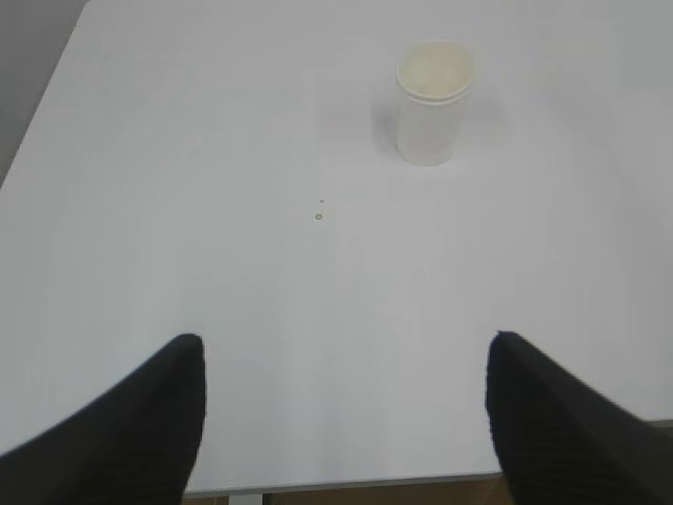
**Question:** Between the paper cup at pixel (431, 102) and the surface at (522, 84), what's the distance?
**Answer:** approximately 18.7 cm

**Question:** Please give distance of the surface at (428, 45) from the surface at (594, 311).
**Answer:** approximately 25.4 cm

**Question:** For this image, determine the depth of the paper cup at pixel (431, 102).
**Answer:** approximately 40.9 cm

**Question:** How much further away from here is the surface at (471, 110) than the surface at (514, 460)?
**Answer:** approximately 42.6 cm

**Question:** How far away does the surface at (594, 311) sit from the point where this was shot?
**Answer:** approximately 38.4 cm

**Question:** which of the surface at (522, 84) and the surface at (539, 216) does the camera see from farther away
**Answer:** the surface at (522, 84)

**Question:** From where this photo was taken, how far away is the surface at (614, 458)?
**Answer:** approximately 7.1 cm

